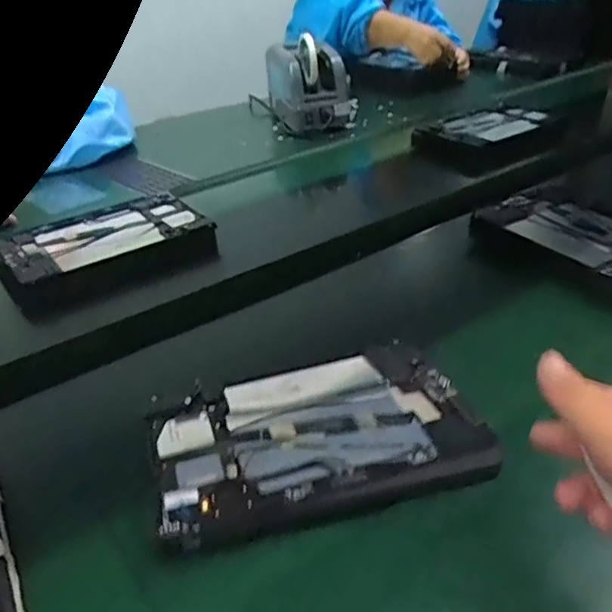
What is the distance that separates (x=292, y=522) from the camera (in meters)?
0.380

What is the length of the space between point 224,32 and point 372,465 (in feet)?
4.582

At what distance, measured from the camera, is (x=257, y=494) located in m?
0.393

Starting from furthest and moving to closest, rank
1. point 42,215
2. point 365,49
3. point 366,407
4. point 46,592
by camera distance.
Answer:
point 365,49
point 42,215
point 366,407
point 46,592

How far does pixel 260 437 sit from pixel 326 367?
0.321 ft

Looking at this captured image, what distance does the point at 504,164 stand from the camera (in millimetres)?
1007

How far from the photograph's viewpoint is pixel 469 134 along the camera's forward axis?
1.022 meters

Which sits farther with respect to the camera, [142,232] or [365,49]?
[365,49]

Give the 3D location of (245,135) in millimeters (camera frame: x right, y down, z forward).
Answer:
(-124, -348, 1206)

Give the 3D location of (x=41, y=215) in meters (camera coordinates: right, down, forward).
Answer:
(-0.386, -0.132, 0.860)

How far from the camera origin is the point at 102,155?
1.032 metres

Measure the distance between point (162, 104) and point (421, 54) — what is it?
2.415 feet

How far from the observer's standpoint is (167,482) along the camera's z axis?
408mm

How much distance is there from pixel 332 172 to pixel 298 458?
796mm

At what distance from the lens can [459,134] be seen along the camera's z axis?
1.020 metres

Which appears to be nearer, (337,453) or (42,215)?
(337,453)

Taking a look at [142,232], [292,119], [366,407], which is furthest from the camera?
[292,119]

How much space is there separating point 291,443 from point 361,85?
115.1 centimetres

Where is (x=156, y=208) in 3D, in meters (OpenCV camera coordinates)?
(-0.205, -0.133, 0.810)

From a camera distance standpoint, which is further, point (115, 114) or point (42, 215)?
point (115, 114)

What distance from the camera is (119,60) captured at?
1632 millimetres

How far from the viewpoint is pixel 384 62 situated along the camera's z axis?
1433 mm

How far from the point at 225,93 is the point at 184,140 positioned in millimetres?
419
